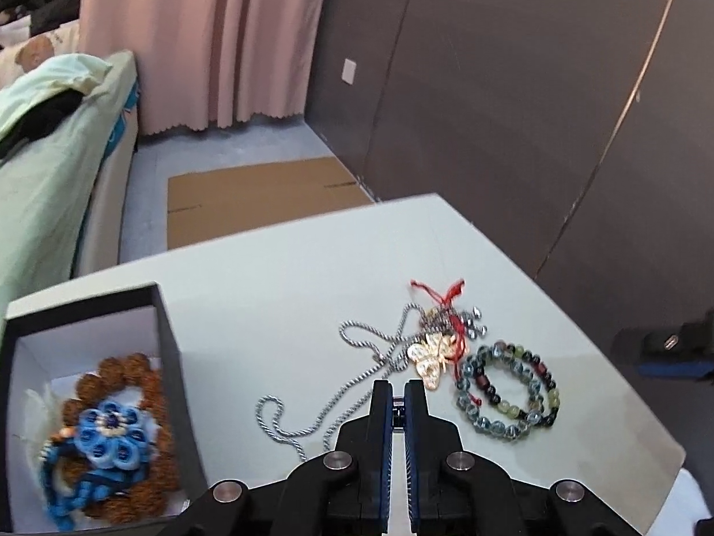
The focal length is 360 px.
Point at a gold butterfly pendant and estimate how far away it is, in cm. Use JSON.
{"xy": [429, 354], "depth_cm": 22.7}
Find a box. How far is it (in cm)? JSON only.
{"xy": [227, 200], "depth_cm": 101.1}
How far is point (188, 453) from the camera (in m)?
0.125
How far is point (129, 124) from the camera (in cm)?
85.3
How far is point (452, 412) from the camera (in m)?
0.205
